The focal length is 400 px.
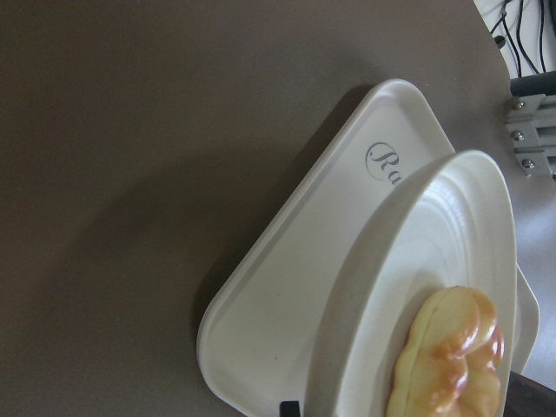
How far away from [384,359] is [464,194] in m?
0.098

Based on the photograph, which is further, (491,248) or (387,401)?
(491,248)

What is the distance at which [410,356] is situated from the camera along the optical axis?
0.611 ft

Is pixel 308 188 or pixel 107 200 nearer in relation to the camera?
pixel 107 200

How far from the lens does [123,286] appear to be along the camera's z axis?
19.8 centimetres

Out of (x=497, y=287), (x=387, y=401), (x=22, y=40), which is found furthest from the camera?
(x=497, y=287)

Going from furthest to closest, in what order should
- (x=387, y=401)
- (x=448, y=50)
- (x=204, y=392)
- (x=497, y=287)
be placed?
(x=448, y=50) → (x=497, y=287) → (x=204, y=392) → (x=387, y=401)

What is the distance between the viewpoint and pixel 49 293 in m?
0.180

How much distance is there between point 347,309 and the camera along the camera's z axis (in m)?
0.130

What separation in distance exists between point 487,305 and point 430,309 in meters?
0.034

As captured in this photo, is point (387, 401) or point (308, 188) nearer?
point (387, 401)

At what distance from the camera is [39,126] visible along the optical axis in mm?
172

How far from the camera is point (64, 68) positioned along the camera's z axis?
6.91 inches

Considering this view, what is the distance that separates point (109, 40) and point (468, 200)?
198mm

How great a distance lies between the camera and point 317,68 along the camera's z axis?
0.252 meters

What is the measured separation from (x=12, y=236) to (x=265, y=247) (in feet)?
0.414

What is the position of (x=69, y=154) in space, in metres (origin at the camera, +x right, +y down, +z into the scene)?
(-0.093, -0.025, 0.180)

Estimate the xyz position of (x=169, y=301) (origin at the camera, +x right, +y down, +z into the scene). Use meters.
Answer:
(-0.057, 0.047, 0.212)

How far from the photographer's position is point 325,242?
0.876 ft

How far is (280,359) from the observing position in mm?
254

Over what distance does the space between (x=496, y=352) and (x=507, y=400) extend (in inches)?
5.77

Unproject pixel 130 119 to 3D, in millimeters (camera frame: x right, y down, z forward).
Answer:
(-70, -44, 193)

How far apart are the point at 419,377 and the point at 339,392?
0.074 meters
